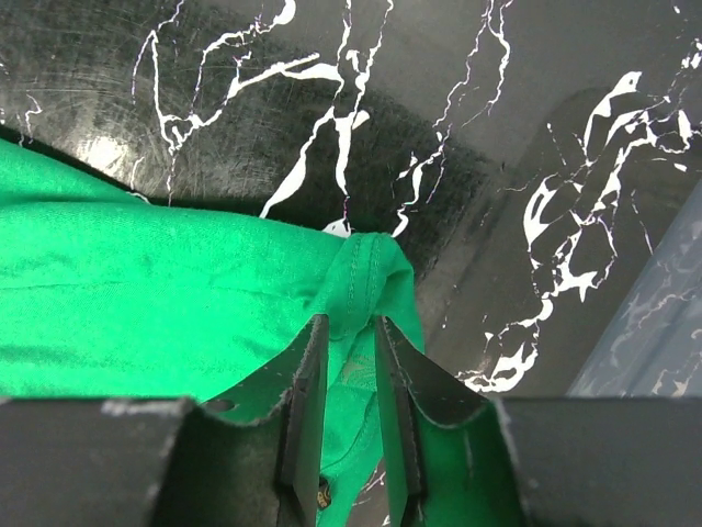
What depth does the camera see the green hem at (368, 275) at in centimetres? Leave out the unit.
16.4
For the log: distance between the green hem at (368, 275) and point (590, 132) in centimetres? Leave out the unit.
10.9
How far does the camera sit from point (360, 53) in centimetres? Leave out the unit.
15.9
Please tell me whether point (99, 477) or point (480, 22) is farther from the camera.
point (480, 22)
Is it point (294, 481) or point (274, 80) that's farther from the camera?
point (274, 80)
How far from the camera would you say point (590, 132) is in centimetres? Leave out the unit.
17.5
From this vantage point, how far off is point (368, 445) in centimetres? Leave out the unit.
20.3
